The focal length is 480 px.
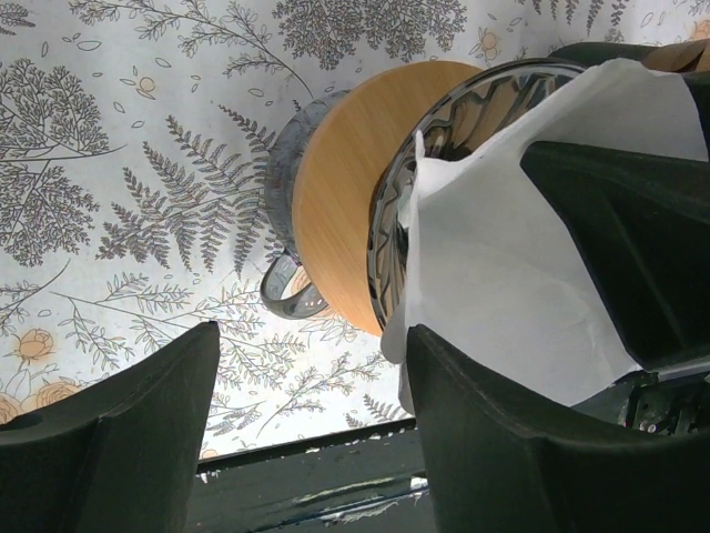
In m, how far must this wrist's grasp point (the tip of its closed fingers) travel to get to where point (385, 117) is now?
0.09

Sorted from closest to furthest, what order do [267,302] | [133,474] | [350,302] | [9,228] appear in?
[133,474]
[350,302]
[9,228]
[267,302]

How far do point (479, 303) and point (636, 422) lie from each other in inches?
15.95

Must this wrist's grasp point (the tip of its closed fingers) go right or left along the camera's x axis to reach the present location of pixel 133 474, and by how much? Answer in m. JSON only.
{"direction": "left", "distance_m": 0.025}

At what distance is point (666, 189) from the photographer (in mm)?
120

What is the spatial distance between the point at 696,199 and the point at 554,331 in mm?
58

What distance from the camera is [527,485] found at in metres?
0.07

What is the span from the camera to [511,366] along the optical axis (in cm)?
15.6

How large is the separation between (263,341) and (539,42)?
26.9 centimetres

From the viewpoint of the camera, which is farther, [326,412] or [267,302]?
[326,412]

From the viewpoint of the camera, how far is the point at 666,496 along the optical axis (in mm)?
47

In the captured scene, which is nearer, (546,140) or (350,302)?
(546,140)

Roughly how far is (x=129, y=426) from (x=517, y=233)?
127 millimetres

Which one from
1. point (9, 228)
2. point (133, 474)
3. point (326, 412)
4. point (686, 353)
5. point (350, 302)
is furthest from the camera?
point (326, 412)

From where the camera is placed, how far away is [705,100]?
15.0cm

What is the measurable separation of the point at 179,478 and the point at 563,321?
0.12m

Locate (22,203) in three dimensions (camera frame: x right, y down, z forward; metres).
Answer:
(-0.177, -0.033, 0.240)

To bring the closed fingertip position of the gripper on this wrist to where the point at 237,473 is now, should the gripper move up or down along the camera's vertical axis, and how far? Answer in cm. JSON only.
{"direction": "down", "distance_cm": 12.7}

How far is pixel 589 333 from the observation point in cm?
15.9

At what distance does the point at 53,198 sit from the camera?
0.24m

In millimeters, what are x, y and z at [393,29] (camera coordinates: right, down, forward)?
(22, -141, 286)

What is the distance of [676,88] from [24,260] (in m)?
0.30

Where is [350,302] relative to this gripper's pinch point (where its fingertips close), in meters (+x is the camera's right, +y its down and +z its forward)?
(0.011, -0.005, 0.057)

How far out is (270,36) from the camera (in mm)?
263

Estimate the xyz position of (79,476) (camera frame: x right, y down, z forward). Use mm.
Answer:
(-37, 28, 61)

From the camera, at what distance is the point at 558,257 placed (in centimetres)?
16.0

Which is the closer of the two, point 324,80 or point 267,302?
point 324,80
